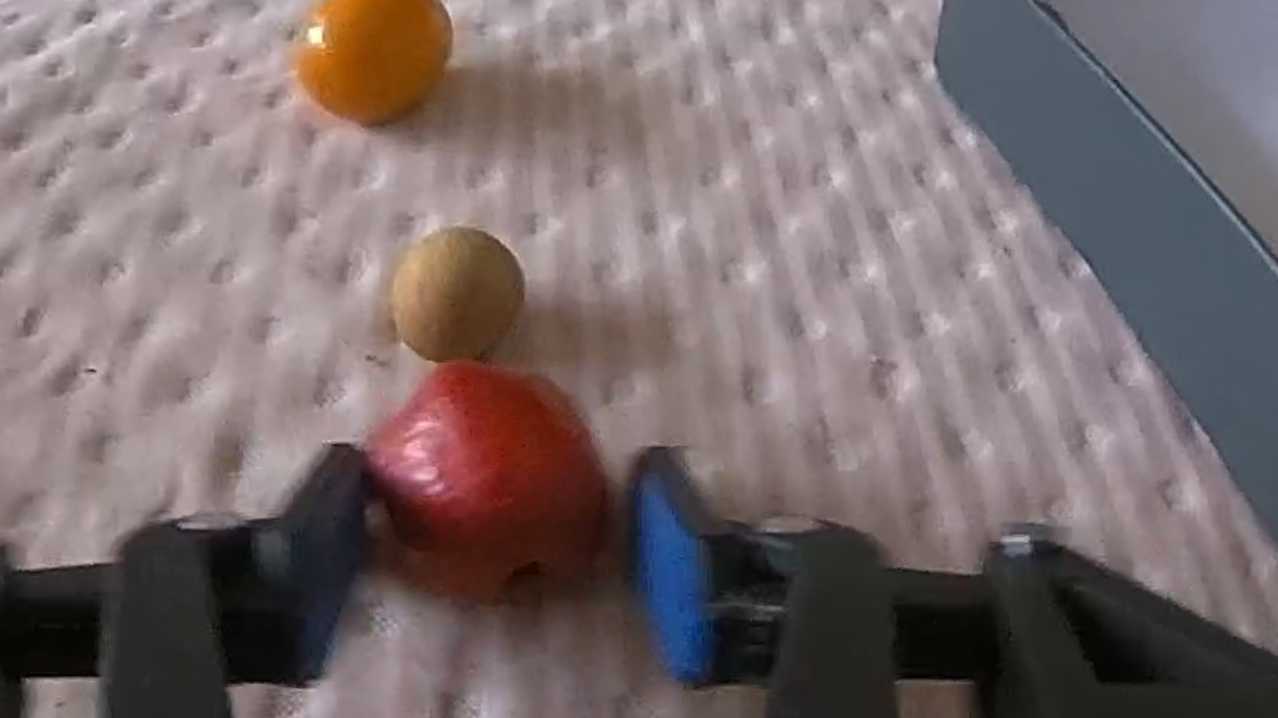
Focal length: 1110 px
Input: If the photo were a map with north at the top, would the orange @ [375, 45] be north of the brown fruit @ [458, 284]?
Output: Yes
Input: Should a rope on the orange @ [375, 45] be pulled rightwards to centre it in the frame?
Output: Yes
